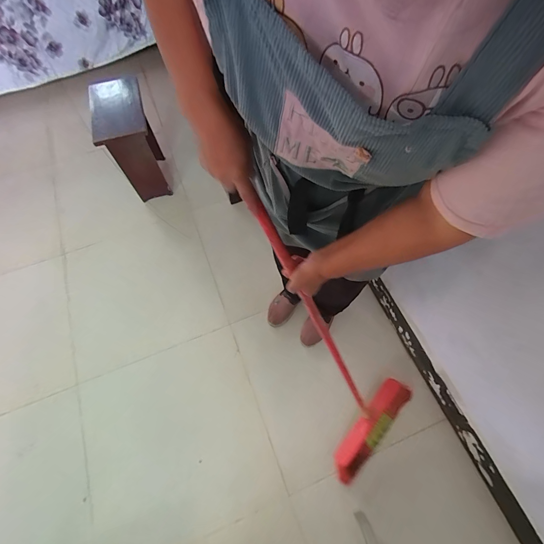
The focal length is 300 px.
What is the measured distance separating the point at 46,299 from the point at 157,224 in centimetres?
60.2

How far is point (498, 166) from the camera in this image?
250 millimetres

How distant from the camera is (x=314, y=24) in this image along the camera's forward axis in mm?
216

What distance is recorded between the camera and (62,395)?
1.071m

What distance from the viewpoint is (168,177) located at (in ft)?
4.925

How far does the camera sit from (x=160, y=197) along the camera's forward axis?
1.397 metres

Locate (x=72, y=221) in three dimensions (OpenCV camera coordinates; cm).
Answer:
(-101.6, -25.7, 152.9)

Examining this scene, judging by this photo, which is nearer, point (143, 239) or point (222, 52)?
point (222, 52)

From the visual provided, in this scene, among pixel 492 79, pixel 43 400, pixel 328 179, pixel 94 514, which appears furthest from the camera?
pixel 43 400

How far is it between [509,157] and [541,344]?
57.6 centimetres

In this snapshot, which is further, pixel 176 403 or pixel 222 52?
pixel 176 403

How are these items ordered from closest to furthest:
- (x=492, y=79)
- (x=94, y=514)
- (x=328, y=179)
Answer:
(x=492, y=79), (x=328, y=179), (x=94, y=514)

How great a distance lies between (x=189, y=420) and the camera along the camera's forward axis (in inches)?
40.03

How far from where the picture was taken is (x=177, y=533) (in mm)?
878

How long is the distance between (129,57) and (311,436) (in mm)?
1981

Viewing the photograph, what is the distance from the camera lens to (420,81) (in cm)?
19.6

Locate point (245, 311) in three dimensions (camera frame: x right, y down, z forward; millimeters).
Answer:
(-103, 158, 1186)

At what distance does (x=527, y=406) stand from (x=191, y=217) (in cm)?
128.5

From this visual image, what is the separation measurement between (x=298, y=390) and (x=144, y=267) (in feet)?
2.666

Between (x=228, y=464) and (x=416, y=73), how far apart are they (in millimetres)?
1095

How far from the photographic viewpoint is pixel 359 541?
2.825 feet

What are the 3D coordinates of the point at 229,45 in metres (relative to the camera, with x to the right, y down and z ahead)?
(-0.038, -0.203, 0.267)

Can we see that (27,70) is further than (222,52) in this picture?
Yes
